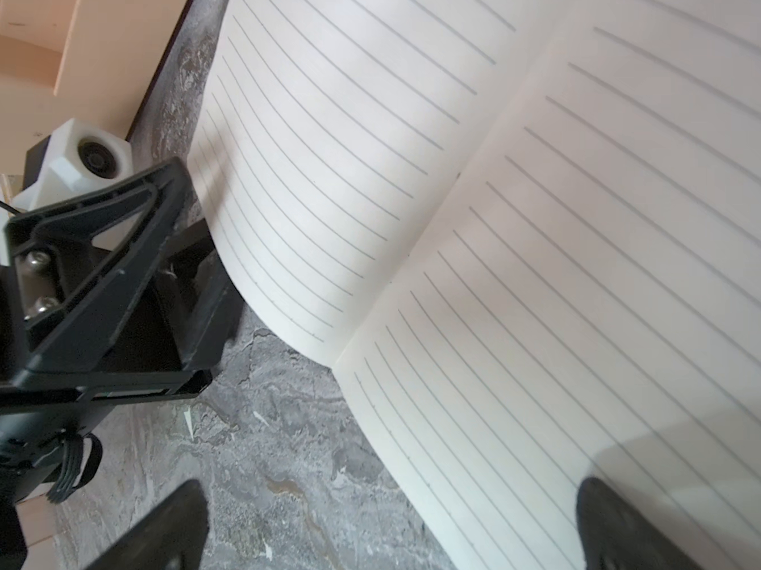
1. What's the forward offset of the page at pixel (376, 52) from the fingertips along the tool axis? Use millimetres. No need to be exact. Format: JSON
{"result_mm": 64}
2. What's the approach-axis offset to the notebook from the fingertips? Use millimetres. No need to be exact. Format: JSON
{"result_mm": 35}
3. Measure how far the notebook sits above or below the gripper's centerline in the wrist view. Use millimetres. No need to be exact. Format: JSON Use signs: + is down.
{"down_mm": -65}
